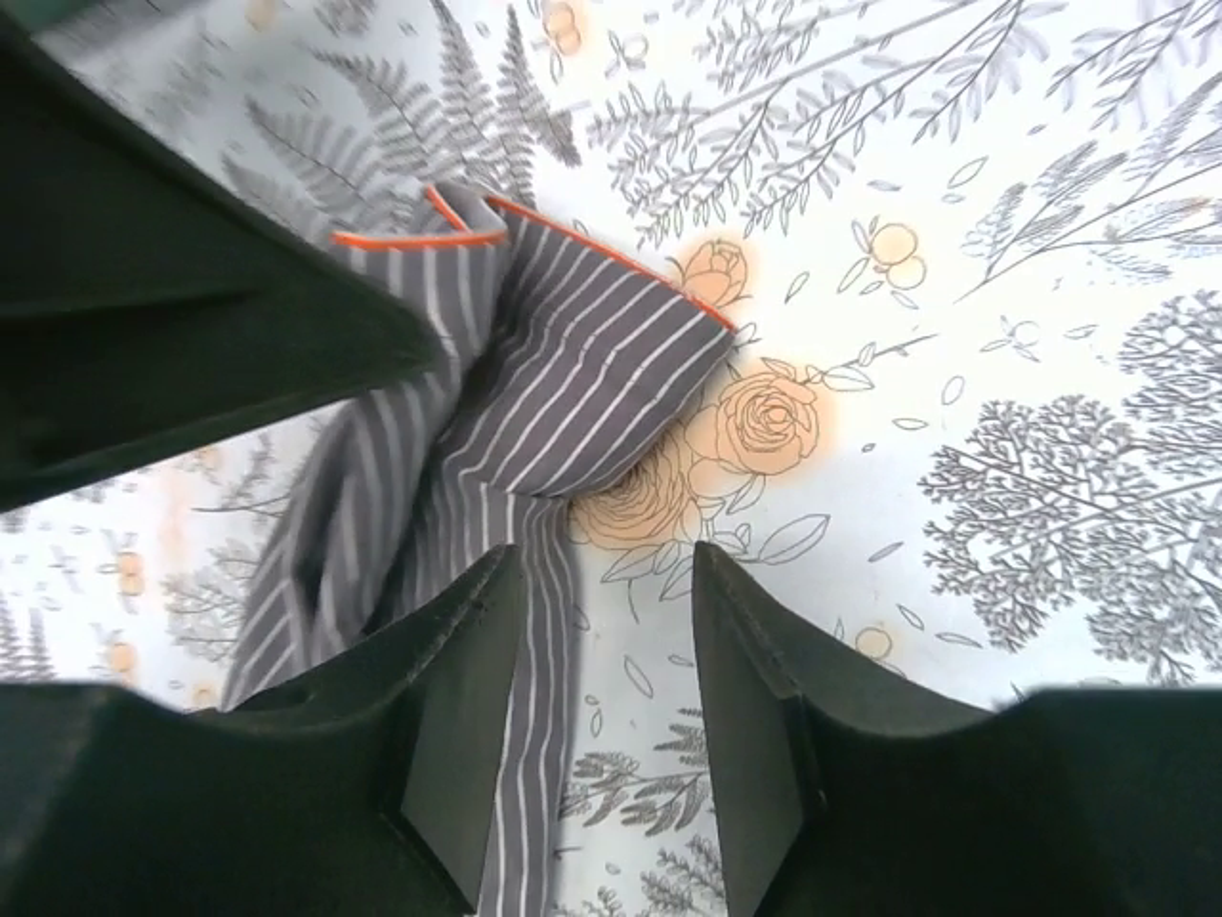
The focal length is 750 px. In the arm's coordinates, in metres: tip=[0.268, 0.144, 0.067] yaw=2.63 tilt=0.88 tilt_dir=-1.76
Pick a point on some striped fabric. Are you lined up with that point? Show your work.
Striped fabric: pixel (569, 352)
Spot straight below the gripper: (681, 528)
Gap right in the image ≈ -0.021 m
Gap up in the image ≈ 0.046 m
Image right, in the arm's axes = (cos(yaw), sin(yaw)) = (cos(2.63), sin(2.63)) = (-0.872, 0.490)
Image up, in the arm's axes = (-sin(yaw), cos(yaw)) = (-0.490, -0.872)
Move = gap right * image right + gap up * image up = -0.021 * (-0.872, 0.490) + 0.046 * (-0.490, -0.872) = (-0.004, -0.050) m
Goal = tip + move = (0.268, 0.144) + (-0.004, -0.050) = (0.264, 0.094) m
Distance to move = sqrt((-0.004)^2 + (-0.050)^2) = 0.050 m
Lined up (within 0.02 m)? 0.050 >= 0.02, so no
